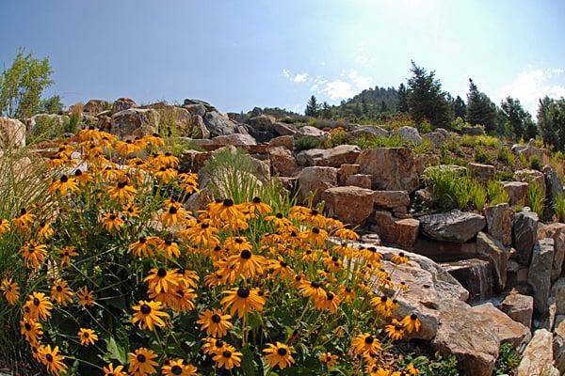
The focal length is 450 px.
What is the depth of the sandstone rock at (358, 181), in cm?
672.3
